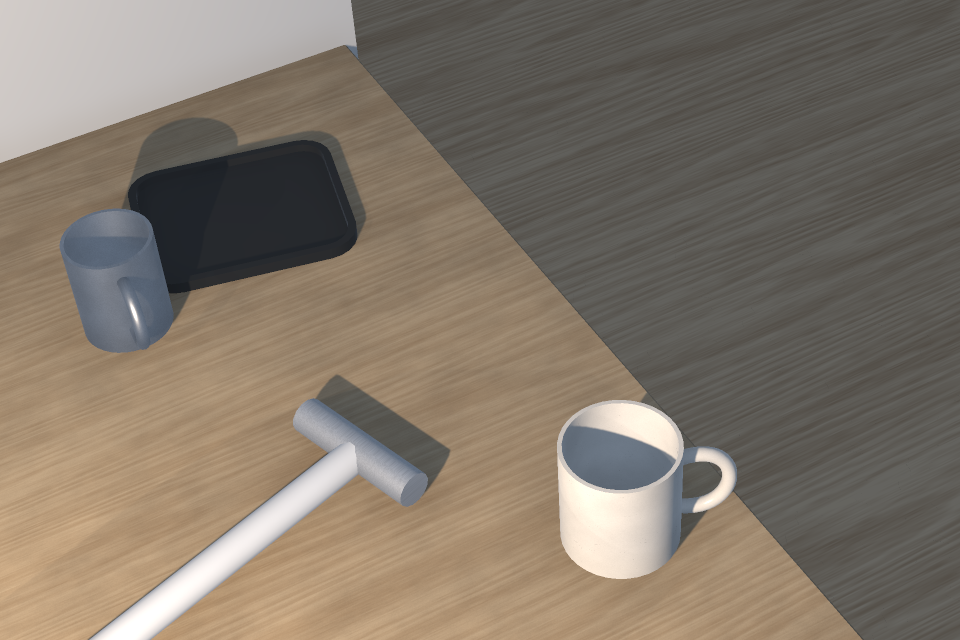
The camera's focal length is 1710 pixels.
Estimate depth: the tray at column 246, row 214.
1.42 meters

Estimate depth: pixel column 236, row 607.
1.13 meters

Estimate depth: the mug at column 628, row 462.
1.16 meters

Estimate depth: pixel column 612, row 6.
3.11 meters

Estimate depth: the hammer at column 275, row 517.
1.15 meters

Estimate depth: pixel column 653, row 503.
1.08 meters

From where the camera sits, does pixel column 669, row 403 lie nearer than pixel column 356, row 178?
no

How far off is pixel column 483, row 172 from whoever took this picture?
2.78 meters

